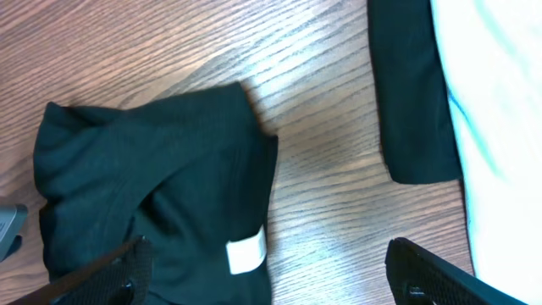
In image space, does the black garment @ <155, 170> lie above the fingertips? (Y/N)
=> Y
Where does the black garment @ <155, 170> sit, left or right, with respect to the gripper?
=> left
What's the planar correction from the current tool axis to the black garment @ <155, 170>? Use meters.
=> left by 0.104 m, down by 0.049 m
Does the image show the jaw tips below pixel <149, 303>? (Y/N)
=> N
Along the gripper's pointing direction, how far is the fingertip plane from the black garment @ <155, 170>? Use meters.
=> around 0.147 m
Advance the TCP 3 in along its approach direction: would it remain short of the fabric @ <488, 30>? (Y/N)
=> Y
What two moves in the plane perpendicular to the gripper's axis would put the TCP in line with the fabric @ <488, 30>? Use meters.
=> right by 0.155 m, up by 0.069 m
